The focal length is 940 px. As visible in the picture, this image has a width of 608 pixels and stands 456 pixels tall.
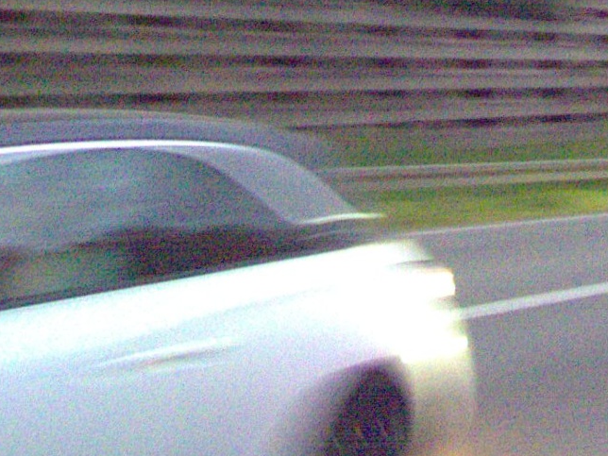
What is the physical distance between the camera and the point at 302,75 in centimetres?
1634

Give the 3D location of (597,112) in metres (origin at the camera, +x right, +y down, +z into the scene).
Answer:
(6.84, -2.56, 21.18)

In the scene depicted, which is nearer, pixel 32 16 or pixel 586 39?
pixel 32 16

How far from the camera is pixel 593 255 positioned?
376 inches

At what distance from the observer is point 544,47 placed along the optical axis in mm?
20081

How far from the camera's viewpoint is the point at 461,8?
18688 millimetres

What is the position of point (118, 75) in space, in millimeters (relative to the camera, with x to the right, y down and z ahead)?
(-2811, -2255, 14501)

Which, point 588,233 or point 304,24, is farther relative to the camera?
point 304,24

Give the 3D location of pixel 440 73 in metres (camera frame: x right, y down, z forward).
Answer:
(2.71, -2.94, 18.25)

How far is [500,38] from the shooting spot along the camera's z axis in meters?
19.7

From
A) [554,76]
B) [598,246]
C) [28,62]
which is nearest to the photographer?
[598,246]

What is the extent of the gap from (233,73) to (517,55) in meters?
7.15

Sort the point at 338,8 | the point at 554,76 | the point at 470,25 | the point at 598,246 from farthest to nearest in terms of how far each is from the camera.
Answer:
the point at 554,76 > the point at 470,25 > the point at 338,8 > the point at 598,246

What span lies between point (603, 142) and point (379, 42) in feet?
16.0

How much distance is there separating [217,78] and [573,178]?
20.2 feet

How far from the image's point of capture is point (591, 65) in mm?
21288

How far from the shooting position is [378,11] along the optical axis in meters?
17.5

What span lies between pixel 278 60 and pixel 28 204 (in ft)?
45.8

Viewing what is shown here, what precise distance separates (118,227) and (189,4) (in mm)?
11688

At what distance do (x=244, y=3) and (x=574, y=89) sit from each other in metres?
9.04

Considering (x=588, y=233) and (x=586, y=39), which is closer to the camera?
(x=588, y=233)

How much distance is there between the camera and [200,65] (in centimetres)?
1541

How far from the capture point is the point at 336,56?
16.9 m
